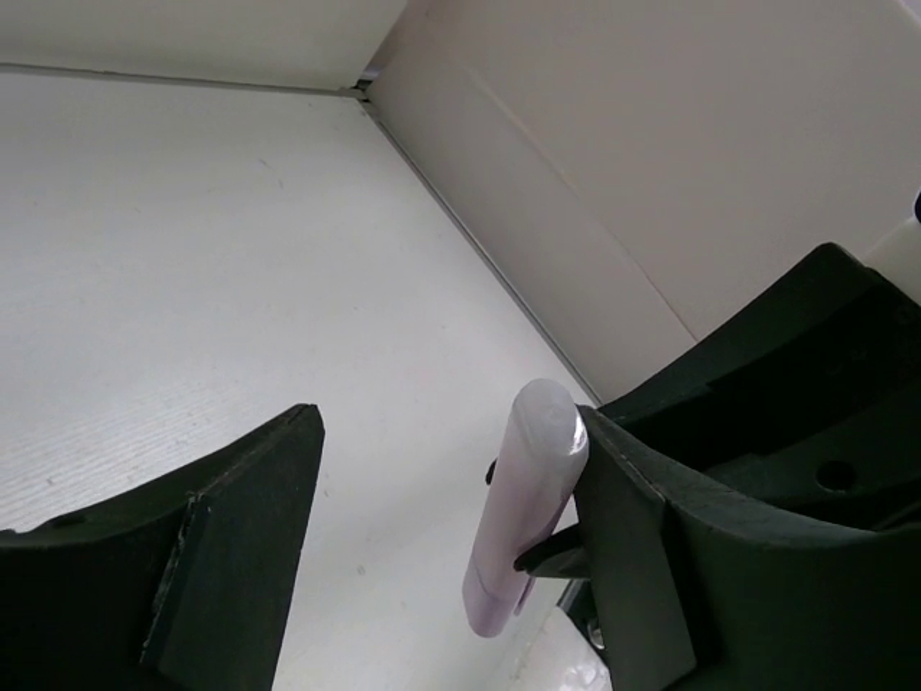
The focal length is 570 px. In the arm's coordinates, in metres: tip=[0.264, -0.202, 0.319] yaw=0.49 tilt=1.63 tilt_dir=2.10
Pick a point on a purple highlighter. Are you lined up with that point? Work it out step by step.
Purple highlighter: pixel (541, 459)
Going straight down, the gripper lands at: (142, 672)
Error right in the picture ≈ 0.008 m
Error up in the picture ≈ -0.025 m (as if seen from straight overhead; perspective puts the point's pixel above the landing spot)
Picture right, in the arm's axes = (cos(yaw), sin(yaw)) = (cos(0.49), sin(0.49)) = (0.882, 0.471)
Picture up, in the arm's axes = (-sin(yaw), cos(yaw)) = (-0.471, 0.882)
Move = error right · picture right + error up · picture up = 0.008 · (0.882, 0.471) + (-0.025) · (-0.471, 0.882) = (0.019, -0.018) m
Target = tip + move = (0.264, -0.202) + (0.019, -0.018) = (0.283, -0.220) m
Distance to move = √(0.019² + (-0.018)²) = 0.026 m
Lined up (within 0.02 m)? 0.026 ≥ 0.02, so no
